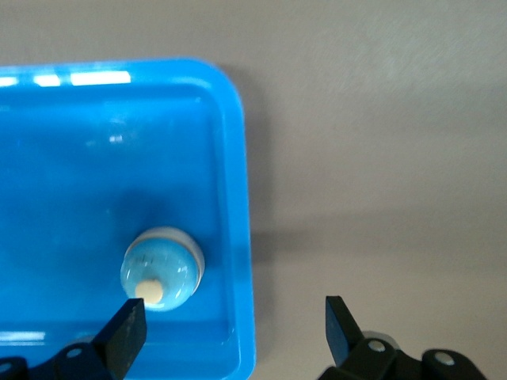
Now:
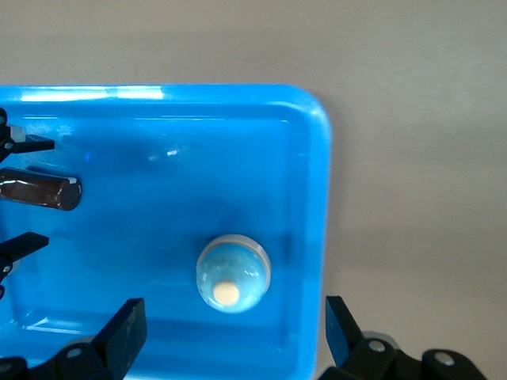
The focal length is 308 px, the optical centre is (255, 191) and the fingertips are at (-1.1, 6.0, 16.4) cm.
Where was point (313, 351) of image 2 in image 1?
[251, 345]
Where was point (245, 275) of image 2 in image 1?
[171, 271]
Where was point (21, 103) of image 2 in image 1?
out of view
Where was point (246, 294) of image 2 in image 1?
[175, 290]
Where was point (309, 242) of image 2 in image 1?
[232, 230]
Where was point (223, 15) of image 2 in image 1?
out of view
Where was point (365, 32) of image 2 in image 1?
out of view
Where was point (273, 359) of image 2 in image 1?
[216, 354]
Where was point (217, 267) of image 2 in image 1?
[140, 265]
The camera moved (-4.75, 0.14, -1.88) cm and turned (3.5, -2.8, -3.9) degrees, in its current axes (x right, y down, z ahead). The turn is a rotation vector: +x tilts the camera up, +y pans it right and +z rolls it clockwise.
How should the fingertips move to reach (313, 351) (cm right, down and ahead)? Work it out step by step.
Same point in image 1: (251, 345)
Lens distortion: small
With the camera's turn undone = (251, 345) rotated by (-3.5, 2.8, 3.9) degrees = (255, 369)
Parallax in x = 255 − 313 = -58 px
Pixels from centre = 255 − 255 = 0 px
Depth = (focal length × move right − pixels from centre × move ahead) / parallax = (308 × (-4.75) − 0 × (-1.88)) / (-58) = (-1463 − 0) / (-58) = -1463 / (-58) = 25.2 cm
Right of the camera ≈ 4.8 cm
Down from the camera ≈ 13.3 cm
Offset = (right, down, depth) − fingertips = (4.8, 13.3, 25.2) − (-1.1, 6.0, 16.4) = (5.9, 7.3, 8.8) cm
Between the fingers? no
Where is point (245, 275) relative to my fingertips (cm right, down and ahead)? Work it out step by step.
Same point in image 1: (171, 271)
Lens distortion: small
With the camera's turn undone = (171, 271) rotated by (-3.5, 2.8, 3.9) degrees = (180, 285)
Parallax in x = 180 − 245 = -65 px
Pixels from centre = 180 − 255 = -75 px
Depth = (focal length × move right − pixels from centre × move ahead) / parallax = (308 × (-4.75) − (-75) × (-1.88)) / (-65) = (-1463 − 141) / (-65) = -1604 / (-65) = 24.7 cm
Right of the camera = (x − centre x) × depth / focal length = (245 − 255) × 24.7 / 308 = -0.8 cm
Down from the camera = (y − centre y) × depth / focal length = (275 − 191) × 24.7 / 308 = 6.7 cm
Offset = (right, down, depth) − fingertips = (-0.8, 6.7, 24.7) − (-1.1, 6.0, 16.4) = (0.3, 0.7, 8.3) cm
Between the fingers? no
